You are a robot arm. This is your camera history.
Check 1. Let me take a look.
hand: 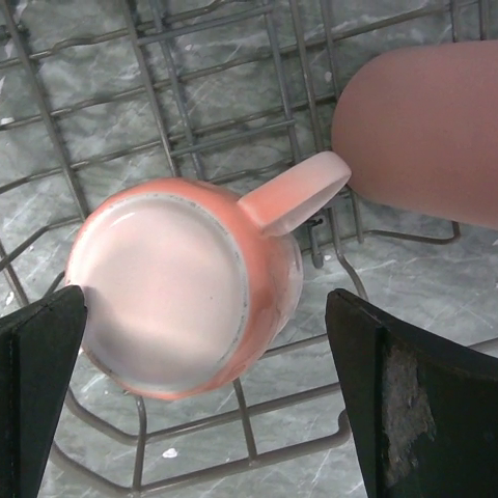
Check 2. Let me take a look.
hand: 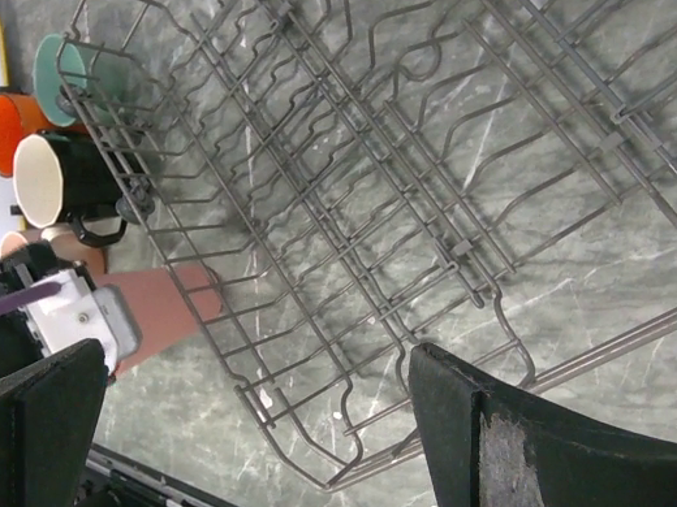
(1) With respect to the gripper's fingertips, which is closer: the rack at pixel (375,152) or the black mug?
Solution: rack
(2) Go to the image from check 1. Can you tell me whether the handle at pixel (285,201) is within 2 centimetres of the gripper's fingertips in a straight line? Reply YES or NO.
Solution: NO.
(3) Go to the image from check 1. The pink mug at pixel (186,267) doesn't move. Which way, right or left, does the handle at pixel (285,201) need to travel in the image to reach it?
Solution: left
